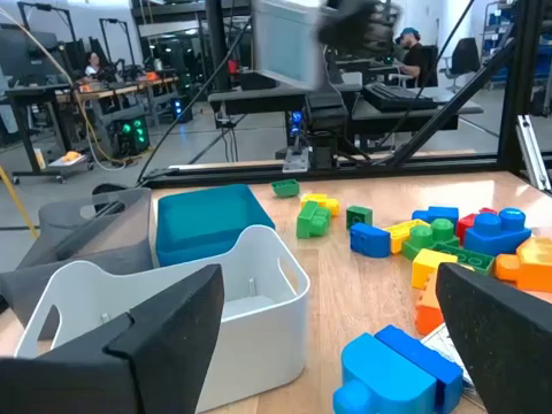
To bring the tool in line with the yellow brick near (x=426, y=262), nudge it right.
The orange brick near (x=534, y=268) is located 34.5 centimeters from the end effector's fingertips.
The depth of the yellow brick near (x=426, y=262) is 38.1 centimeters.
Centering the tool tip on the green brick near (x=480, y=260) calls for a sideways translation of 18.6 centimeters to the right.
For the fingertips to be even with the green brick near (x=480, y=260), the arm must advance 25.2 centimeters.
